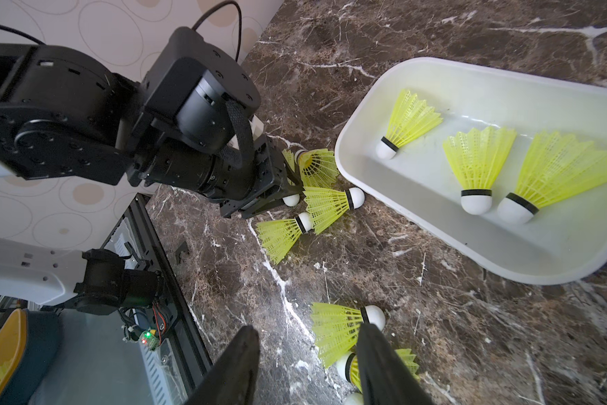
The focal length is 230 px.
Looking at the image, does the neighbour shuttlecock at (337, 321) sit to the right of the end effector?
yes
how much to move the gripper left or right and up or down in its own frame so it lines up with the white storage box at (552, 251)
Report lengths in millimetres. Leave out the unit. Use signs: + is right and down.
225, 43
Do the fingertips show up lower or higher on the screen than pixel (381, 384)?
higher
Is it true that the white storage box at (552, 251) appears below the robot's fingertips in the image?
no
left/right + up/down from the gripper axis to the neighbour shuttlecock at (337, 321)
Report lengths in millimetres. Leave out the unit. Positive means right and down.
31, 128
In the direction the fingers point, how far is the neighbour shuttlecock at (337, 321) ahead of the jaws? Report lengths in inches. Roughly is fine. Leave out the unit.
4
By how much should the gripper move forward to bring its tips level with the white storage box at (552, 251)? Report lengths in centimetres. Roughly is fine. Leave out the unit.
11
